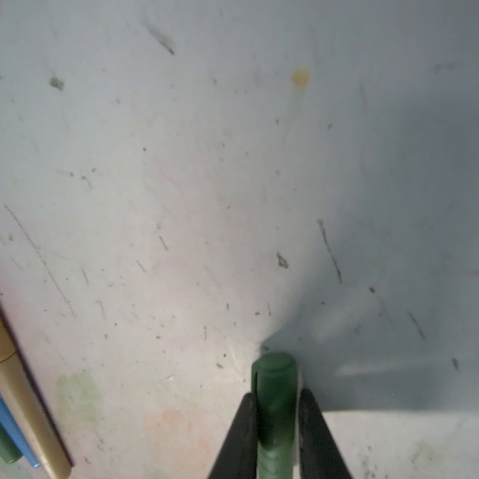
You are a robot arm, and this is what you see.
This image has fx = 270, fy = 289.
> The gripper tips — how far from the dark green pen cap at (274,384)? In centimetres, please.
1.6 centimetres
